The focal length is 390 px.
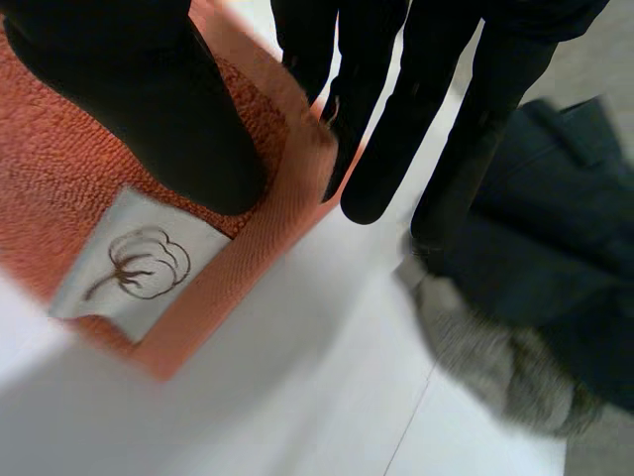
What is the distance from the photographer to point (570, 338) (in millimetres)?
231

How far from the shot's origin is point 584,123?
279 mm

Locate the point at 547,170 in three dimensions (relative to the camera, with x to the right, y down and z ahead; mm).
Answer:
(131, -36, 218)

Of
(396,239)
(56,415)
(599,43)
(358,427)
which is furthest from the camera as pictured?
(599,43)

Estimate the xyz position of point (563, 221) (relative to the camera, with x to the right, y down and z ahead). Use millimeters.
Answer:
(138, -7, 213)

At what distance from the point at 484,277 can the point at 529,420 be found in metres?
0.111

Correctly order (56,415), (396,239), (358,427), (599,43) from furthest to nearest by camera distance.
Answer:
1. (599,43)
2. (396,239)
3. (358,427)
4. (56,415)

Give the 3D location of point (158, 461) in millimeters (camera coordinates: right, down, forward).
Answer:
(-70, 103, 175)

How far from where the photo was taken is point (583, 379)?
23.7cm

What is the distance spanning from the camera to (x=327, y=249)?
26.8cm

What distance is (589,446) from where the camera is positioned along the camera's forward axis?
0.285 metres

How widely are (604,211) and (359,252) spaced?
14.6cm

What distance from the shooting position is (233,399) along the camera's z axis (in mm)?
198

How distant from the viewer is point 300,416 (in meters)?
0.211

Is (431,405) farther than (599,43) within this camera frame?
No

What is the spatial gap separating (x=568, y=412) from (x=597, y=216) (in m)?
0.136

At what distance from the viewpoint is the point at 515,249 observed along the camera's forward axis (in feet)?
0.747

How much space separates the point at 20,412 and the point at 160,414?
55 millimetres

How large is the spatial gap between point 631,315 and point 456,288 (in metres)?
0.090

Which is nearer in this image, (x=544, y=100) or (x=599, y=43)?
(x=544, y=100)

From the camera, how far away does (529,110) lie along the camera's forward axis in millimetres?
232

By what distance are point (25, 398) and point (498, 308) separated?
238mm
